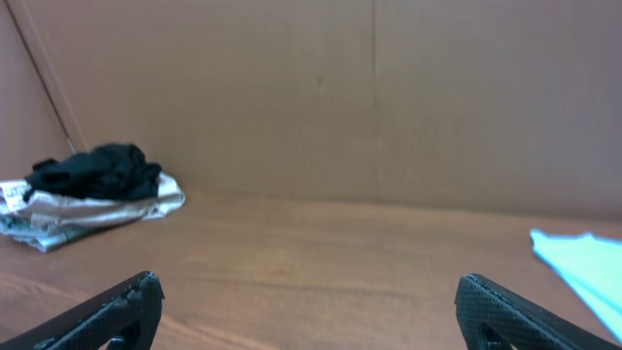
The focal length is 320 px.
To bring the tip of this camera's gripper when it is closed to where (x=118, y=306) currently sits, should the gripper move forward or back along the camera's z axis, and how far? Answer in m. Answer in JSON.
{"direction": "back", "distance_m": 0.021}

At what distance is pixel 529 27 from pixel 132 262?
711 mm

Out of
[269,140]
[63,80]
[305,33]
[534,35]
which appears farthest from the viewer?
[63,80]

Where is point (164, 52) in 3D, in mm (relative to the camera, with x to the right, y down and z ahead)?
(-307, -261, 672)

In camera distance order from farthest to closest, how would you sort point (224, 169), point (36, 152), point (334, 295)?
point (36, 152), point (224, 169), point (334, 295)

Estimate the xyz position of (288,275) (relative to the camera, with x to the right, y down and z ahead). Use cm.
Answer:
(-2.8, 14.4, 44.6)

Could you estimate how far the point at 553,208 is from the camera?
545mm

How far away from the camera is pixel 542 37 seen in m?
0.462

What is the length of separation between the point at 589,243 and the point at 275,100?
22.13 inches

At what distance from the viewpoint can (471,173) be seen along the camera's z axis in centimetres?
56.8

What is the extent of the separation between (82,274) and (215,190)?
341 millimetres

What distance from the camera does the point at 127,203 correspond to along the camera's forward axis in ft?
2.055

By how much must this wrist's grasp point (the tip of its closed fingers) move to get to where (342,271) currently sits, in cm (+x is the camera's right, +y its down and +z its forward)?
(4.9, 10.4, 35.2)

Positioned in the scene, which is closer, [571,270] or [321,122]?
[571,270]

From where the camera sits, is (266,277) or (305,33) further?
(305,33)

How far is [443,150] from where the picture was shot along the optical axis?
569 mm

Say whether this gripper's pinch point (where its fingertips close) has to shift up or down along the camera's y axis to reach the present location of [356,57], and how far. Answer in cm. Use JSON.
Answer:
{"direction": "up", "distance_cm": 23.9}

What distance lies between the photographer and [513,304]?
7.1 cm

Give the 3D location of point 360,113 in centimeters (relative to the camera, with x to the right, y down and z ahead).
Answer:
(9.7, -11.3, 59.1)

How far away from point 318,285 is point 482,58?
430 millimetres

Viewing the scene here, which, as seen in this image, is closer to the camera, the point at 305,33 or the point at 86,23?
the point at 305,33

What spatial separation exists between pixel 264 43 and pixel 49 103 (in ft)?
2.342

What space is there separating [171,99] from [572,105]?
0.758m

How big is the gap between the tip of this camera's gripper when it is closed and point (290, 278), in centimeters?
36.2

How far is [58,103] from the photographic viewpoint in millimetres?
848

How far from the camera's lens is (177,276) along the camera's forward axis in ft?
1.518

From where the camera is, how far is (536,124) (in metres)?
0.506
